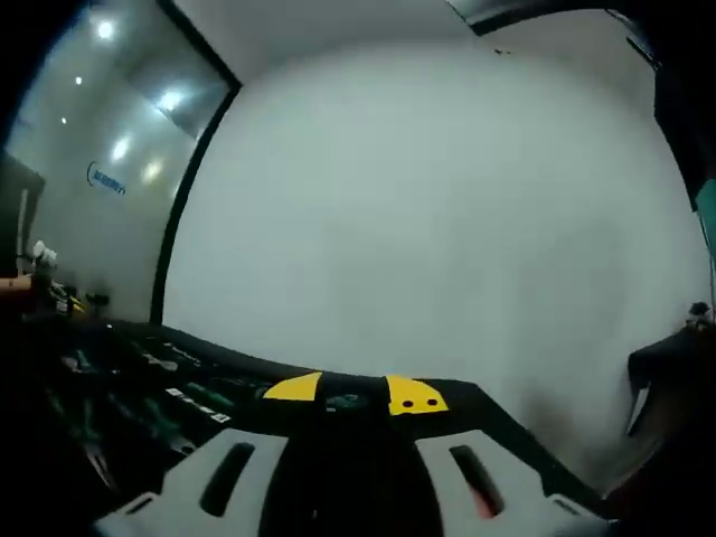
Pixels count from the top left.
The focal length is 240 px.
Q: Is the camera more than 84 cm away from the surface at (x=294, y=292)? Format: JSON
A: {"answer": false}
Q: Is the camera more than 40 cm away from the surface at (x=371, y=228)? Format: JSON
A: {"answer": true}
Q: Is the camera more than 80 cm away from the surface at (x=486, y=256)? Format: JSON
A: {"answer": false}
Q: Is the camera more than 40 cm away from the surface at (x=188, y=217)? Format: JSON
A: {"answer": true}
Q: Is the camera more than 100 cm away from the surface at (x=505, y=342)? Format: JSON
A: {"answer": false}
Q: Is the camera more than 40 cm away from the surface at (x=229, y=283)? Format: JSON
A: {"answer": true}
